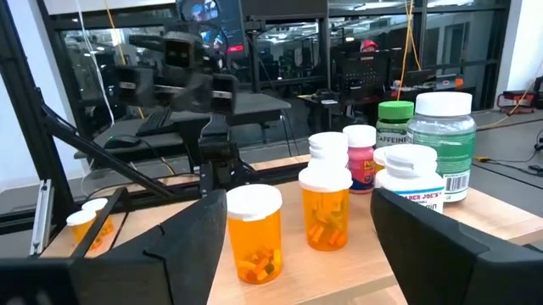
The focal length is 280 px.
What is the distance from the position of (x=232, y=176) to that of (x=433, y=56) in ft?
12.99

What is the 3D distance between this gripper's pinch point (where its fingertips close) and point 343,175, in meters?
0.13

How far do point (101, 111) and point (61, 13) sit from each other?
105.7cm

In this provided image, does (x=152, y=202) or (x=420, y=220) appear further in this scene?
(x=152, y=202)

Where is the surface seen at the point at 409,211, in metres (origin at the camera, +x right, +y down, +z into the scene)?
(0.039, 0.017, 0.082)

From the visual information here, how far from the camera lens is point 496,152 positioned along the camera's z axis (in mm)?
2883

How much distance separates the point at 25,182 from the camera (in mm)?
2754

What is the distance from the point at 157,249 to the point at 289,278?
17.7 cm

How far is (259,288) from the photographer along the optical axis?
0.21 meters

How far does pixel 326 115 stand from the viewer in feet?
8.53

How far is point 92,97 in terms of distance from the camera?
3.12 metres

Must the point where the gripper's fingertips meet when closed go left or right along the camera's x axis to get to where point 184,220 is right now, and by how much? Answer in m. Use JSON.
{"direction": "left", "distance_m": 0.036}

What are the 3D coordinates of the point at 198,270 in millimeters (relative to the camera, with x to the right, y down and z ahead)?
(-22, 33, 76)

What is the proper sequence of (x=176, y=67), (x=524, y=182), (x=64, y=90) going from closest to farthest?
(x=176, y=67) < (x=524, y=182) < (x=64, y=90)

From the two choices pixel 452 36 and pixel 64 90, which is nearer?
pixel 64 90

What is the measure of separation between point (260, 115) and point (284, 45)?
2673 millimetres

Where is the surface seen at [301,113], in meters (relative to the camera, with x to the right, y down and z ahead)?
(0.301, -0.512, 3.497)

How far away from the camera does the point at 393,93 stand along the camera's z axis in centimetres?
245.8

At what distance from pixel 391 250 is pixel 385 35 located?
4081 mm

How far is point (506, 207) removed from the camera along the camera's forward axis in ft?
0.92

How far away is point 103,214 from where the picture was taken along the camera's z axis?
0.884ft

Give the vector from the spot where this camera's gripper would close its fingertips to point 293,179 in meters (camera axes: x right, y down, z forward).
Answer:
(0.030, 0.050, 0.617)

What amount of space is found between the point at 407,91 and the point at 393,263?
274.2 centimetres

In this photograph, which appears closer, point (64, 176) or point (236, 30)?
point (64, 176)

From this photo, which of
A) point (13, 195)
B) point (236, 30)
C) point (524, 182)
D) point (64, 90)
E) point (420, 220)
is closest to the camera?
point (420, 220)

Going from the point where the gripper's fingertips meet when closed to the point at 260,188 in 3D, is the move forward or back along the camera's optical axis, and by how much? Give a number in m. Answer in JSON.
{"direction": "forward", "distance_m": 0.107}

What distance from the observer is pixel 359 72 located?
91.18 inches
